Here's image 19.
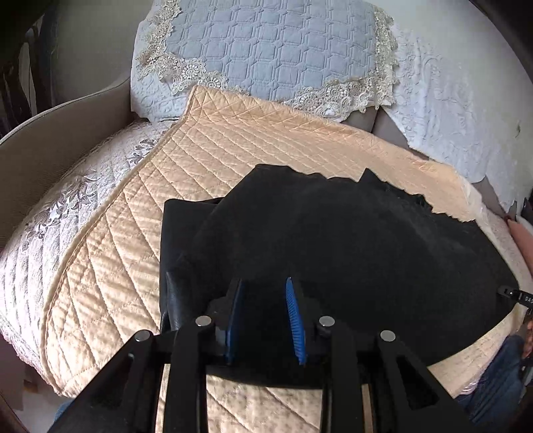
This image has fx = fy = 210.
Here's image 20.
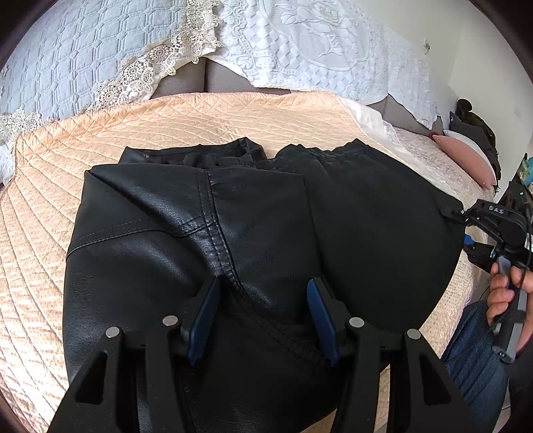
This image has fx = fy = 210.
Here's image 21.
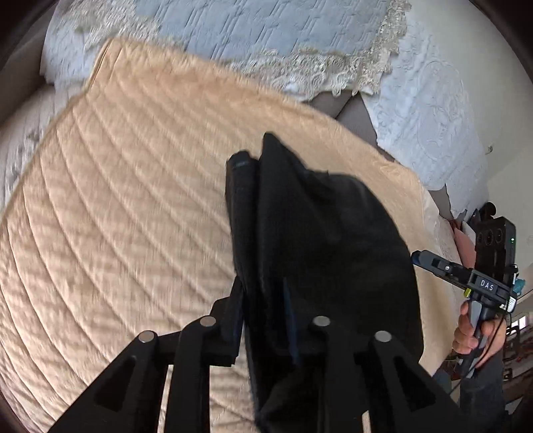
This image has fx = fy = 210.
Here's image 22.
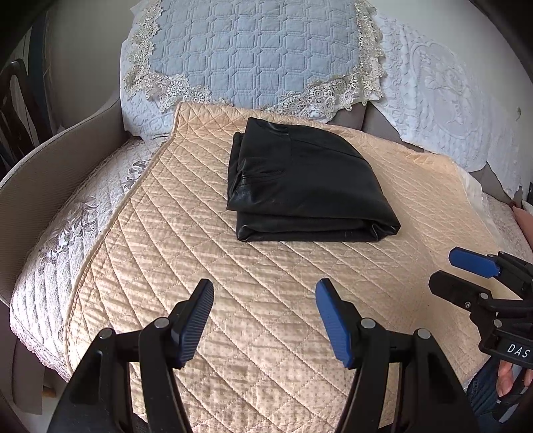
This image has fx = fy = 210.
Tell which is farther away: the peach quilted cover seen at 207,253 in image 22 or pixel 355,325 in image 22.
the peach quilted cover seen at 207,253 in image 22
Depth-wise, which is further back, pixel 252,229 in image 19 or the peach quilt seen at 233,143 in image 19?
Probably the peach quilt seen at 233,143 in image 19.
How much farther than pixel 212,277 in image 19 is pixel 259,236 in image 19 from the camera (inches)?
1.3 inches farther.
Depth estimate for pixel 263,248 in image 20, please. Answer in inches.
Roughly 4.6 inches from the viewpoint.
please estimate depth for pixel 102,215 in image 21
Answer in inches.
Estimated at 5.0 inches.
